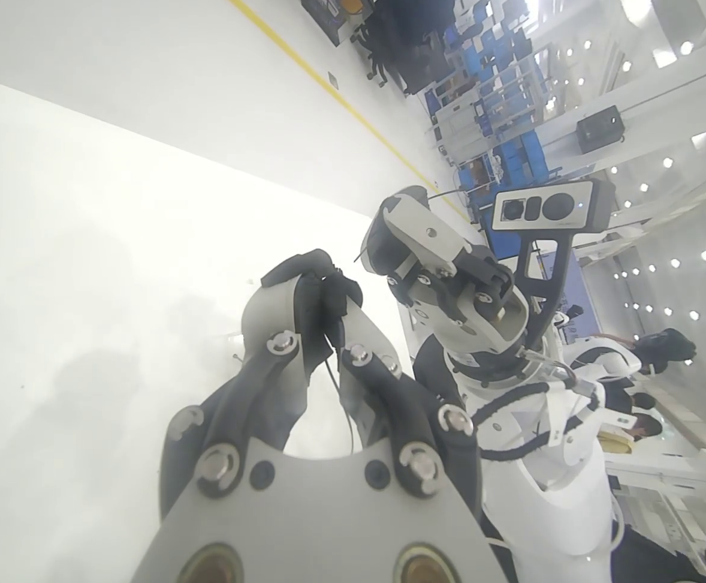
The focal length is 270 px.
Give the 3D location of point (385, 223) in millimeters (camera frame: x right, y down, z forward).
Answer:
(18, -41, 161)

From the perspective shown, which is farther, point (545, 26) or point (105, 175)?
point (545, 26)

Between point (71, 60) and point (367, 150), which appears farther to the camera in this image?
point (367, 150)

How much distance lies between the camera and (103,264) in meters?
0.238

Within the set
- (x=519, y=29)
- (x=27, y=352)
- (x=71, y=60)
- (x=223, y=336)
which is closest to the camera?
(x=27, y=352)

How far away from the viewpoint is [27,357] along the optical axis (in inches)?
7.32

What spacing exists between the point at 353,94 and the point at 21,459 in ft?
10.147

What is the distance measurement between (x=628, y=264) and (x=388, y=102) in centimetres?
645.9

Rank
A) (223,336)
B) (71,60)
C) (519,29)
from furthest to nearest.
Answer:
1. (519,29)
2. (71,60)
3. (223,336)

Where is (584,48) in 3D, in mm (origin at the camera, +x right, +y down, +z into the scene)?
(4224, -4517, 5279)

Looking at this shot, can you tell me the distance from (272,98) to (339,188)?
687 millimetres

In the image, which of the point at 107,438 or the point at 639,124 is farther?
the point at 639,124

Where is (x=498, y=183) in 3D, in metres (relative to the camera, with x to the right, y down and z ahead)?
(2.885, -2.196, 5.647)

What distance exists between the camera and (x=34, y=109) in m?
0.217

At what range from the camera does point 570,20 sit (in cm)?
515.8

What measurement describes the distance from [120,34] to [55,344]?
1408mm

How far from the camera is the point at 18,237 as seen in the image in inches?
7.62

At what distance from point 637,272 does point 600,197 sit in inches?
332.30

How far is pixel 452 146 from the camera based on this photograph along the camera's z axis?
16.738ft

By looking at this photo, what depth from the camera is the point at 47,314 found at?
0.200 m

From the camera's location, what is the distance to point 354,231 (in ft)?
2.192

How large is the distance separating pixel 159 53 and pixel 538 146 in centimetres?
641.3

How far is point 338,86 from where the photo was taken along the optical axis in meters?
2.294
